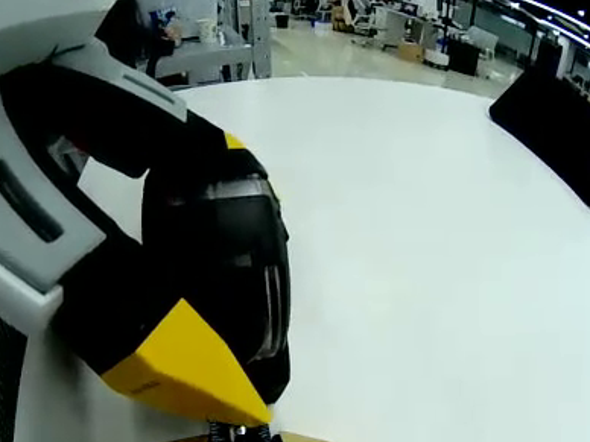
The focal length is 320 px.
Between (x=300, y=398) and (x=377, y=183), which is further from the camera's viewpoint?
(x=377, y=183)

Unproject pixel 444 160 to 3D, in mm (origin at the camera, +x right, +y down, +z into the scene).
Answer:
(149, -65, 295)

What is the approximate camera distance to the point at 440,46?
4.19 meters

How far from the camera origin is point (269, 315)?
9.3 centimetres

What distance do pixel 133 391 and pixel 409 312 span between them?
141 millimetres

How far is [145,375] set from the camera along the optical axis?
0.07 metres

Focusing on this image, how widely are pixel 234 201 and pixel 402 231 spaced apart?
146mm

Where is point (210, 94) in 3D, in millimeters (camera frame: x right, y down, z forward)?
(-101, -168, 389)

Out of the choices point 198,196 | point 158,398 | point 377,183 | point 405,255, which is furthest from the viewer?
point 377,183

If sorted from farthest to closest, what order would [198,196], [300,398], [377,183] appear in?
1. [377,183]
2. [300,398]
3. [198,196]

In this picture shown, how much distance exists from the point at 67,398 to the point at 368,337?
0.15 metres

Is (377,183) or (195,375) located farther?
(377,183)

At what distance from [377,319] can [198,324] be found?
4.25 inches

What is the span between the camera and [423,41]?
4.23m

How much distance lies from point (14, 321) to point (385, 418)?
5.59 inches

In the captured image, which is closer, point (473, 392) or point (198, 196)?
point (198, 196)

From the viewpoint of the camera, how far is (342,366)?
0.451 feet

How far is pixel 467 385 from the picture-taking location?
5.20 inches

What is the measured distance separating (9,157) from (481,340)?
215 millimetres

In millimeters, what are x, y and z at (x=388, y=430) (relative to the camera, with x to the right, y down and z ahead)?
(45, 87, 115)

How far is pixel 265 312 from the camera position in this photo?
0.09 m

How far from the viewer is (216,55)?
0.83m

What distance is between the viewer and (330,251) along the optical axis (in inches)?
7.51
